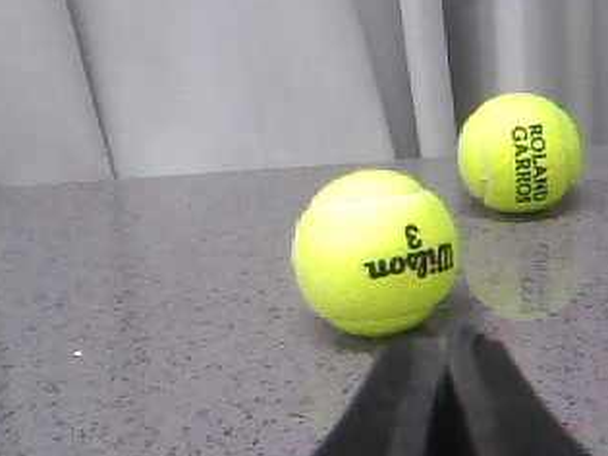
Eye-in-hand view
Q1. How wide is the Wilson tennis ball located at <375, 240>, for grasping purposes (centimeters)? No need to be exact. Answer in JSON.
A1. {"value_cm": 7}

